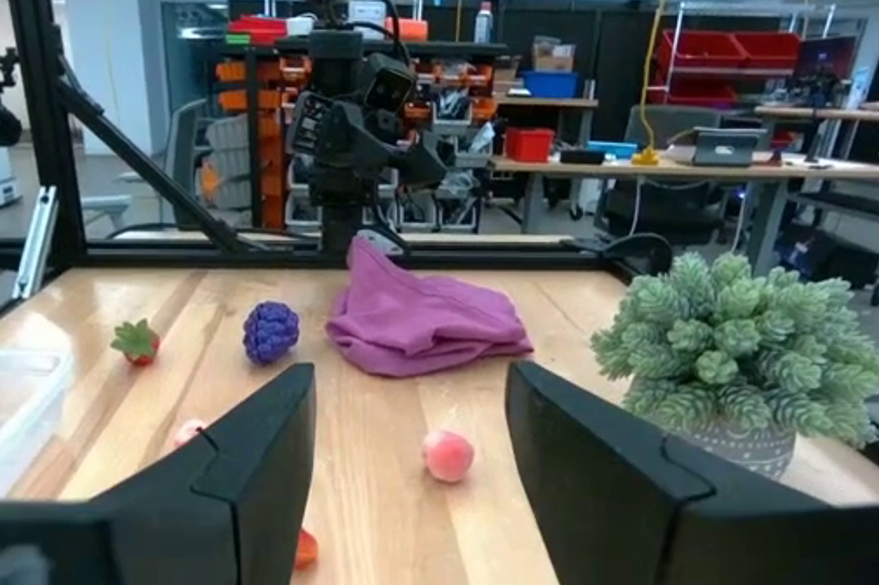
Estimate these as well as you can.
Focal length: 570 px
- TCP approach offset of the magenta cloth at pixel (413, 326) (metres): 0.386
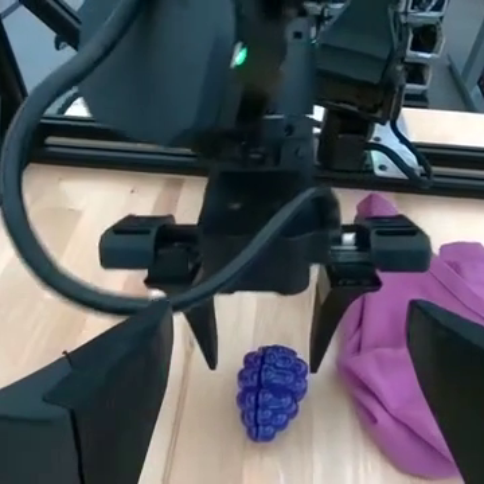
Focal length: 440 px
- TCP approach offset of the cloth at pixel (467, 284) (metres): 0.240
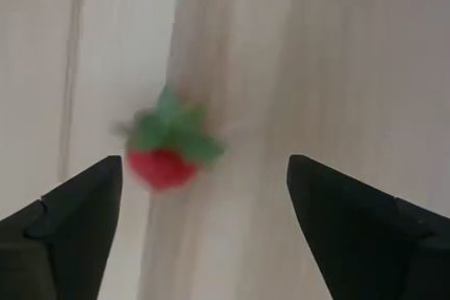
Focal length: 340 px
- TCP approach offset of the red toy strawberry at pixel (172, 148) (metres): 0.037
